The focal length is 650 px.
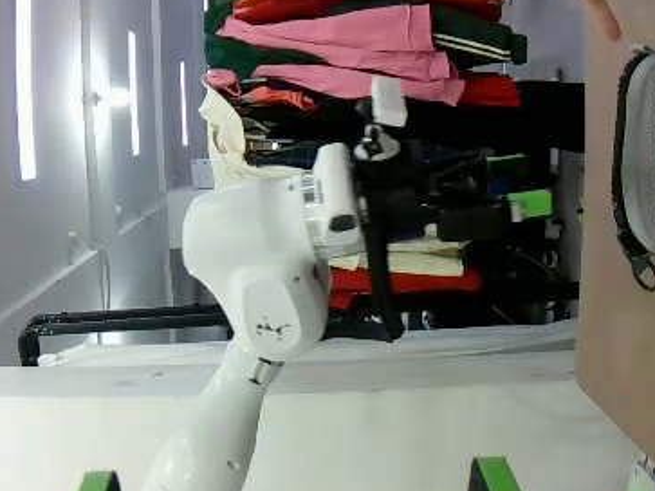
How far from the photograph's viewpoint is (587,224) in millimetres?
885

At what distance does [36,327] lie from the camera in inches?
80.91

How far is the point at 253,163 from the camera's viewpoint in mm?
1854

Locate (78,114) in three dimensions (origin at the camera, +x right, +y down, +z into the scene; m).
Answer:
(-1.526, -0.828, 3.803)

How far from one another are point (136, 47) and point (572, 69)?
3.628 meters

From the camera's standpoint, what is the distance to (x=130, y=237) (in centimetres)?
480.4

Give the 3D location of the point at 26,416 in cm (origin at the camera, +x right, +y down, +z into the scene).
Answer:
(-89.8, 50.2, 176.6)

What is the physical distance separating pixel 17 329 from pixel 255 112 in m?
1.690

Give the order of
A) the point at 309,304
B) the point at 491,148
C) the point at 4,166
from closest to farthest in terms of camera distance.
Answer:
the point at 309,304 → the point at 491,148 → the point at 4,166

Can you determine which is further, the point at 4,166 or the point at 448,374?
the point at 4,166

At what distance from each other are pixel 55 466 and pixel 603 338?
163.0 cm

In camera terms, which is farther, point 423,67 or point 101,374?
point 101,374

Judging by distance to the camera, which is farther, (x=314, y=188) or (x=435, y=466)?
(x=435, y=466)

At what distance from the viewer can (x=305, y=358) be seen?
6.938ft

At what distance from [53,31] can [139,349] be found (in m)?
2.124

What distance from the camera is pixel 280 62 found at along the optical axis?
1785 millimetres

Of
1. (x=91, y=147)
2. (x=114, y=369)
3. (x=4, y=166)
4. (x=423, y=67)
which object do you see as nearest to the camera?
(x=423, y=67)

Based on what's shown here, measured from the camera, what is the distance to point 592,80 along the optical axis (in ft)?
2.730

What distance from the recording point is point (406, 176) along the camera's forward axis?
0.570 metres

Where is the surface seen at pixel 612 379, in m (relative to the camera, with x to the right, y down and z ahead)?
(0.381, 0.173, 0.803)

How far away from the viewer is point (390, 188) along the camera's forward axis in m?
0.568

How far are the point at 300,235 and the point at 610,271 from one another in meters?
0.464

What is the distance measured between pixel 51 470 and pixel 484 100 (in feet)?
5.518
